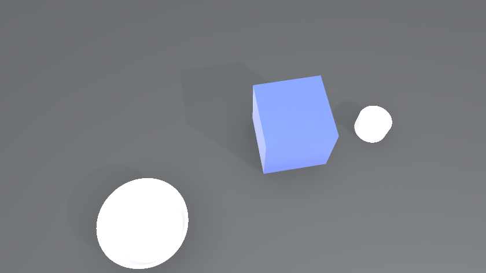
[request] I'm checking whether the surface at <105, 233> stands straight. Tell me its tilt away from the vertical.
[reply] 12 degrees
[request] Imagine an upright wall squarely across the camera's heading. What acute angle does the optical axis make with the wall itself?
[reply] 26 degrees
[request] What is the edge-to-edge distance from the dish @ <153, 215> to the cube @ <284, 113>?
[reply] 7.7 cm
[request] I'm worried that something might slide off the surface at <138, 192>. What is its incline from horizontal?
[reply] 72 degrees
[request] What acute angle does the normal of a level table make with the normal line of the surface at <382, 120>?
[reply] 0 degrees
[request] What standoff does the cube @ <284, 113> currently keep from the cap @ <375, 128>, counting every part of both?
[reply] 3.7 cm
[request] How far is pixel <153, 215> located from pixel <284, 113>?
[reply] 14.7 cm
